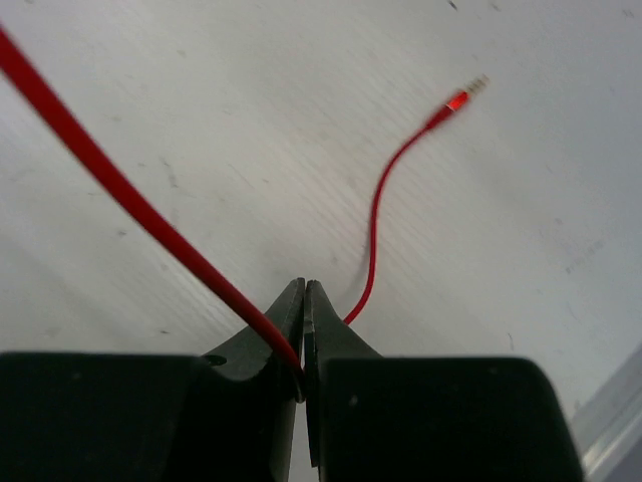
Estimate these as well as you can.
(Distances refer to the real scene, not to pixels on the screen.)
Let me check the distance from point [80, 282] to point [560, 63]. That's roughly 261 millimetres.
Estimate the real-world distance between point [51, 248] and point [552, 238]. ~246 millimetres
For this image, determine the depth of point [19, 267]. It's roughly 180 millimetres from the lens.
How far does the camera sit from point [560, 63]? The depth is 199 millimetres.
How far off is point [67, 102] from whoever took this picture? Roughly 181 millimetres.
